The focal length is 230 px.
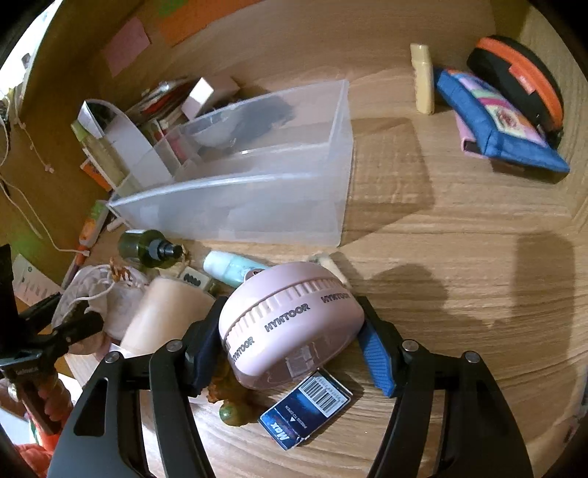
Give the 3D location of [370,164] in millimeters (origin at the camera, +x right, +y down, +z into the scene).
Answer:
(78, -79, 205)

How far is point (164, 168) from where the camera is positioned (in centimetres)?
26.9

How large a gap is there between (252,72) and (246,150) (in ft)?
0.474

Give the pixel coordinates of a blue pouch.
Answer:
[504, 129]

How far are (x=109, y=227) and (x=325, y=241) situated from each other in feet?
1.286

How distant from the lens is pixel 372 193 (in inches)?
7.17

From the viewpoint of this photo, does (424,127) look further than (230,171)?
No

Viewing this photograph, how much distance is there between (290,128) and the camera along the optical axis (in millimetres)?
249

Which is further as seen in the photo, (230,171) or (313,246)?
(230,171)

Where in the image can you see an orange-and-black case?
[522,77]

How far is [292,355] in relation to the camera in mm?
71

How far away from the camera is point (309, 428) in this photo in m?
0.091

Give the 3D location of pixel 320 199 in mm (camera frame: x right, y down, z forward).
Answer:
(16, -25, 124)

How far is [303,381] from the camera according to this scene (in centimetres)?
10.9

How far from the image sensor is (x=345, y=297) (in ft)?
0.273

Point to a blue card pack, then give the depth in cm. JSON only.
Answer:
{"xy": [305, 408], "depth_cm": 9.8}

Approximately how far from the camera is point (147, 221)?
21.3 cm

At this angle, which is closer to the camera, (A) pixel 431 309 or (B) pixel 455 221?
(A) pixel 431 309

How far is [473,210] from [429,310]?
0.318ft

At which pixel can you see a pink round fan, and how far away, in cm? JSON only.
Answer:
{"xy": [290, 327], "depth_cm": 6.7}

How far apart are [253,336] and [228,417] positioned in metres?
0.075
